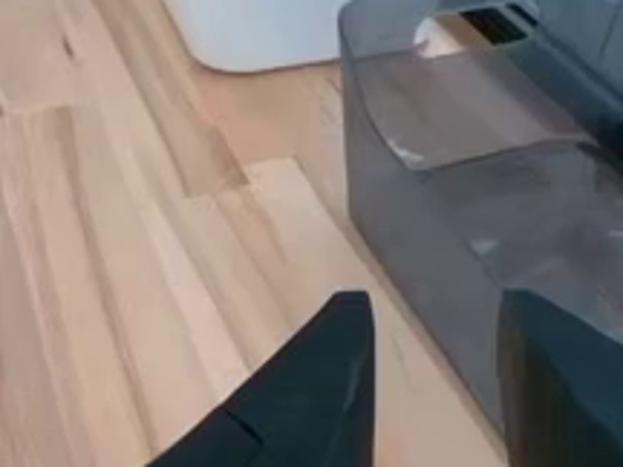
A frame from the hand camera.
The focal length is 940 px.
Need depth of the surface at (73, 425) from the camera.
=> ~289 millimetres
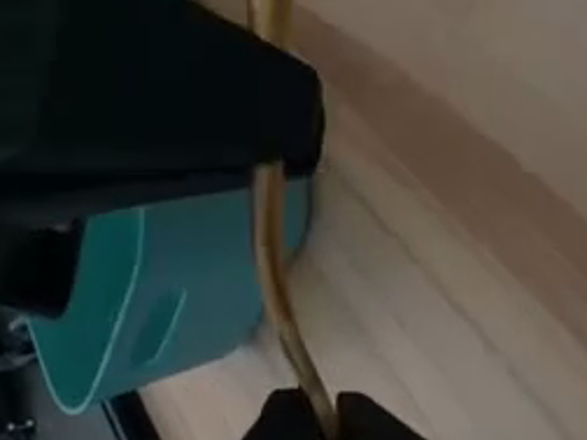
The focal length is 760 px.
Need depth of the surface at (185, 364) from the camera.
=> ~313 millimetres
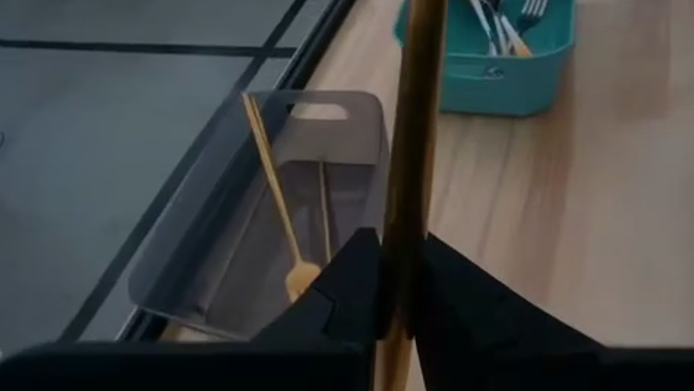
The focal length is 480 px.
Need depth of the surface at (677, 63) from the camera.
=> ~388 millimetres
